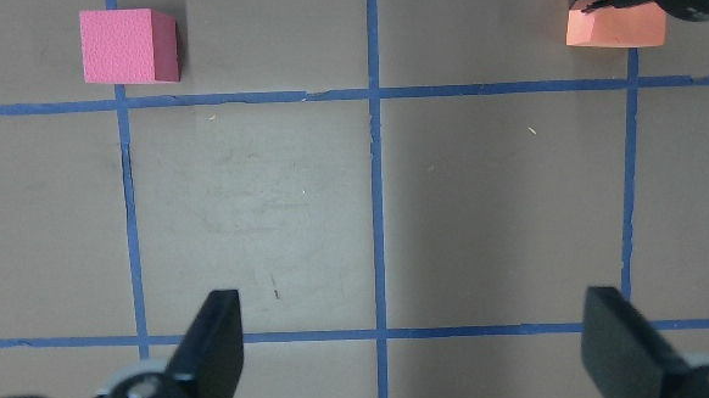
Distance from the fingertips to the pinkish-red block located at (129, 45): 40 centimetres.
To center on the orange block located at (635, 27), the arm must translate right.
To be level with the orange block located at (635, 27), the gripper must still advance 33 centimetres.
In the eye-in-hand camera, the up/down gap between the gripper's aim and the orange block located at (635, 27) is 8 centimetres up.
